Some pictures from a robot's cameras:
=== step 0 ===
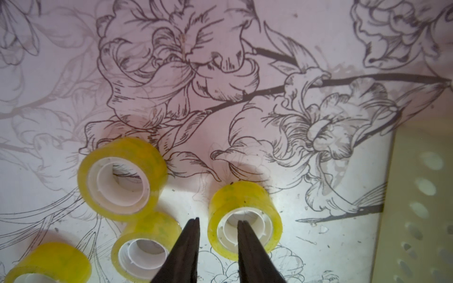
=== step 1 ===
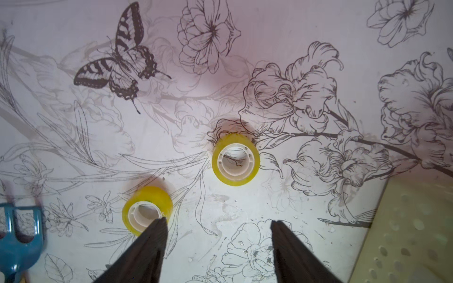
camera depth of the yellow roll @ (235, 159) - 16.8 centimetres
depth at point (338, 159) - 16.8 centimetres
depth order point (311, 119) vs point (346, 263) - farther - point (346, 263)
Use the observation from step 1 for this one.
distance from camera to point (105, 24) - 14.0 centimetres
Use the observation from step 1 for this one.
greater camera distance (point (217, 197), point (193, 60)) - point (217, 197)
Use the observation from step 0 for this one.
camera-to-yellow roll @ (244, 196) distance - 9.6 centimetres
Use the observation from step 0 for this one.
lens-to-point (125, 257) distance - 11.3 centimetres
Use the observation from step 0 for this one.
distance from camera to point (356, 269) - 13.3 centimetres
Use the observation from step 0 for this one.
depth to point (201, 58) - 8.7 centimetres
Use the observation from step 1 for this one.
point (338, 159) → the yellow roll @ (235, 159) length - 11.0 centimetres
